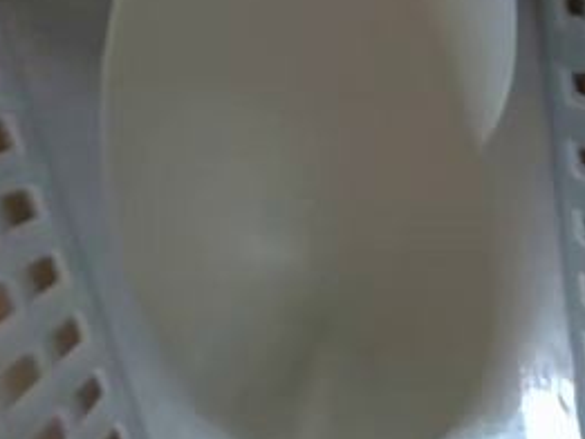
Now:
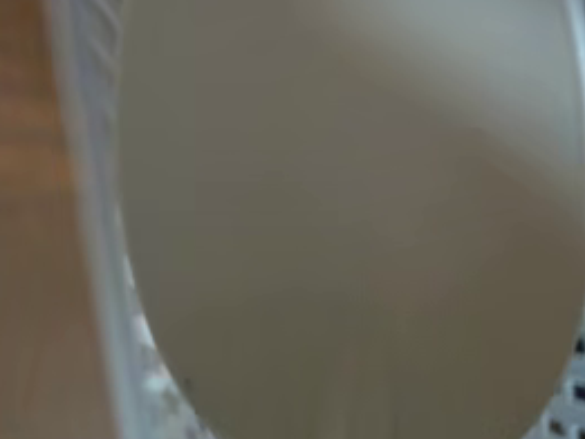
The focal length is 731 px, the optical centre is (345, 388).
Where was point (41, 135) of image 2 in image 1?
out of view
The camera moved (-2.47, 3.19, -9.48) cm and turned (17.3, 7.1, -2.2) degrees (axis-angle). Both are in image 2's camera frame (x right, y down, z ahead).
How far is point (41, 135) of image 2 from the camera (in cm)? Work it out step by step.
In image 1: out of view, so can't triangulate
Depth ≈ 23.5 cm
